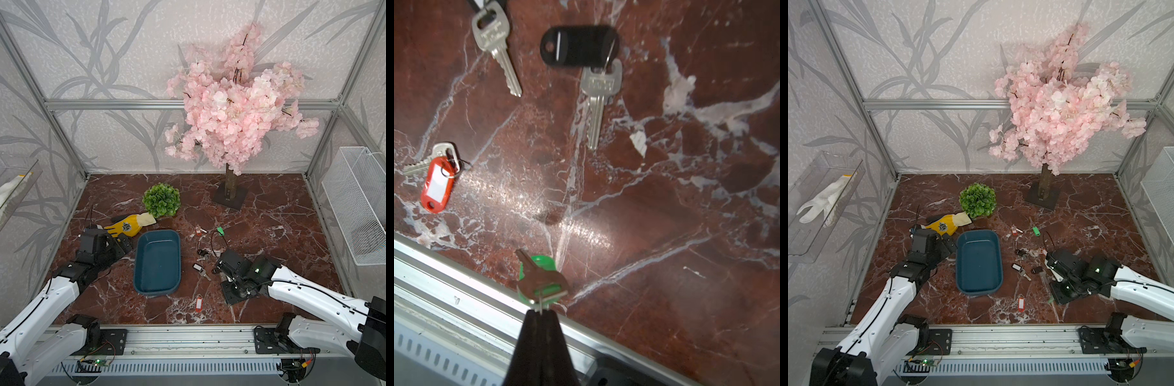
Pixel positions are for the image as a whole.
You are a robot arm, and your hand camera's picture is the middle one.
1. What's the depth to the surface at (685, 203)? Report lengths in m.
0.170 metres
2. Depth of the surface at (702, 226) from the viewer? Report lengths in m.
0.174 metres
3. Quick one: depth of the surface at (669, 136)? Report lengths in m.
0.158 metres
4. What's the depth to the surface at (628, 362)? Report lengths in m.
0.203 metres
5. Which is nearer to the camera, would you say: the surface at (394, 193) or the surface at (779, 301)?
The surface at (394, 193)
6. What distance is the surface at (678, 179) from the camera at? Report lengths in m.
0.165 metres
